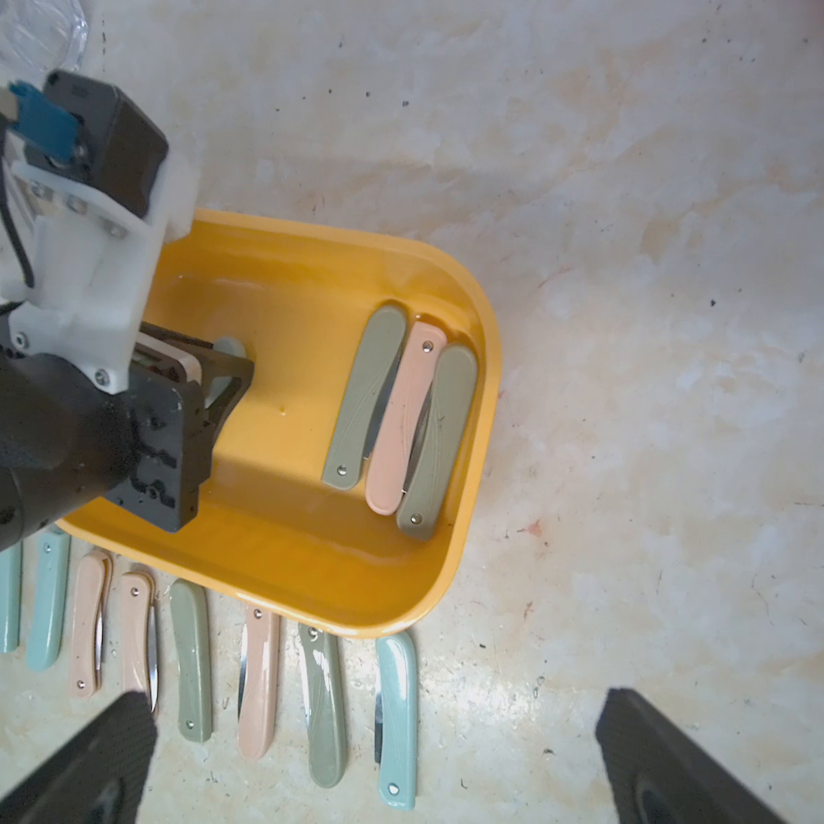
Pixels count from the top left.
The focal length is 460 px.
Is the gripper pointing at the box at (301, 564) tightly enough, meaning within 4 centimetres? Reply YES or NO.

NO

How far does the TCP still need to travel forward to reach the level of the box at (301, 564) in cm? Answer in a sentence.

Ignoring sideways offset, the box at (301, 564) is ahead of the fingertips along the approach axis by 12.7 centimetres.

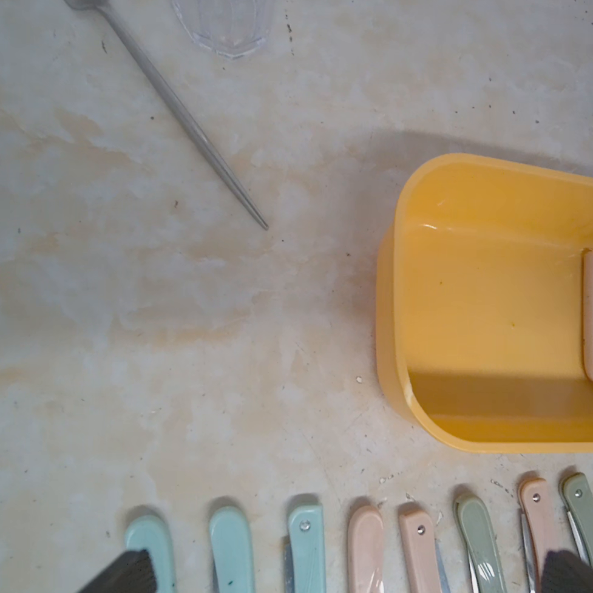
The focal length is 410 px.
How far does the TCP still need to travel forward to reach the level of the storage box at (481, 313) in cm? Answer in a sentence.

Ignoring sideways offset, the storage box is ahead of the fingertips along the approach axis by 20.8 centimetres.

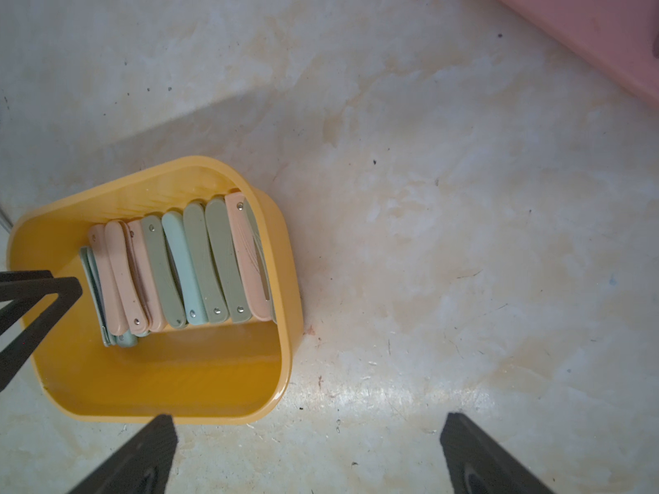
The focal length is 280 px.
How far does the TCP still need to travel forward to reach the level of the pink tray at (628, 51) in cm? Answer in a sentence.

Ignoring sideways offset, the pink tray at (628, 51) is ahead of the fingertips along the approach axis by 10.9 centimetres.

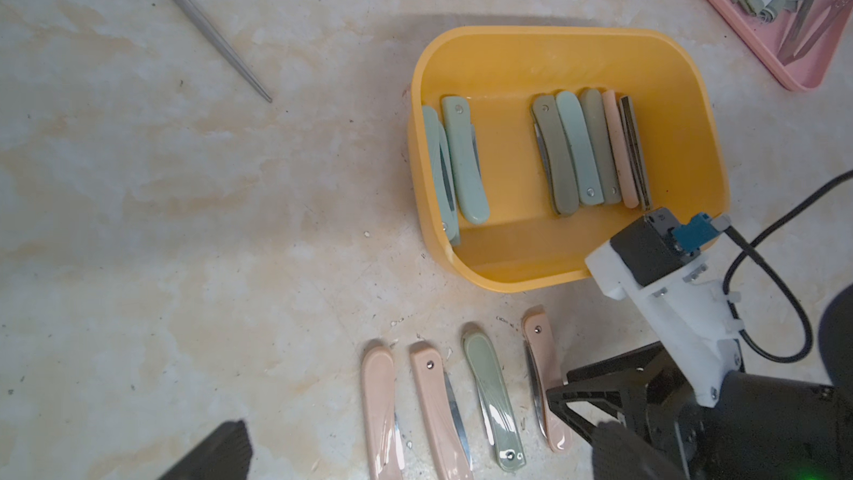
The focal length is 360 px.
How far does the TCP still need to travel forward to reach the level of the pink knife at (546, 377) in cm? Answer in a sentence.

Ignoring sideways offset, the pink knife at (546, 377) is ahead of the fingertips along the approach axis by 13.5 centimetres.

